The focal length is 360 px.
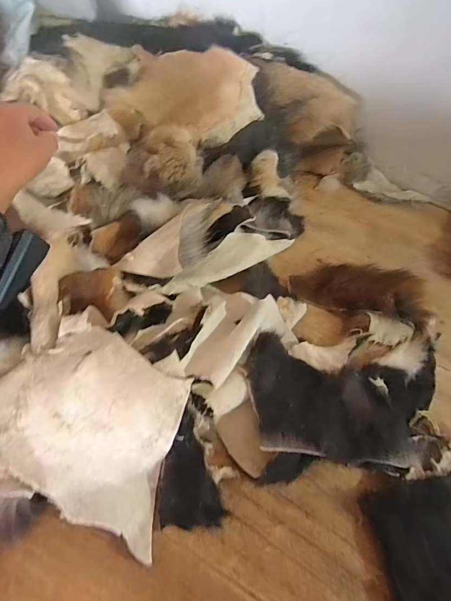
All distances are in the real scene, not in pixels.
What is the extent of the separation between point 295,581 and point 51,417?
260 millimetres

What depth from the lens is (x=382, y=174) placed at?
584mm

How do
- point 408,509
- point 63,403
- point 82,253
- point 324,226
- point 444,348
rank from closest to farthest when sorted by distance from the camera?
1. point 63,403
2. point 408,509
3. point 82,253
4. point 444,348
5. point 324,226

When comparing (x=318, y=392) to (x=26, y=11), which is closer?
(x=318, y=392)

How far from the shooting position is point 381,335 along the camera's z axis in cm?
44.9

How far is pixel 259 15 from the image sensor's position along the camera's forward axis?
2.063 feet

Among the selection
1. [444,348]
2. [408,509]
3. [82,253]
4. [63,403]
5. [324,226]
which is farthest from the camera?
[324,226]

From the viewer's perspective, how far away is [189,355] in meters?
0.358

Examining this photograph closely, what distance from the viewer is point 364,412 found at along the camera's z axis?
387 mm

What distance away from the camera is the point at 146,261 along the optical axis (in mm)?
413

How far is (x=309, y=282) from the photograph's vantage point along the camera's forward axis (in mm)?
467

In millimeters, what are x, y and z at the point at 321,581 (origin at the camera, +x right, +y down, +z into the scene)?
(85, 247, 339)

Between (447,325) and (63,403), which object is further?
(447,325)

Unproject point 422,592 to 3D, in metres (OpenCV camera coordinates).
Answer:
(0.170, 0.252, 0.334)

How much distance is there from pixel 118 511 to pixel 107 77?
526 mm

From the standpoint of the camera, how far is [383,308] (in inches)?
17.37

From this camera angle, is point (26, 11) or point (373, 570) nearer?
point (373, 570)

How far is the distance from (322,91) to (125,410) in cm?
46.8

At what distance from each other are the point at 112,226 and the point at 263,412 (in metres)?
0.279

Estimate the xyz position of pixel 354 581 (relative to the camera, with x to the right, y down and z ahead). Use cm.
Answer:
(11.4, 24.8, 34.1)

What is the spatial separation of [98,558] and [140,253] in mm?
294

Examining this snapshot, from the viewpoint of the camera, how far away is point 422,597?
0.333m

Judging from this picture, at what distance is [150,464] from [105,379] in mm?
92
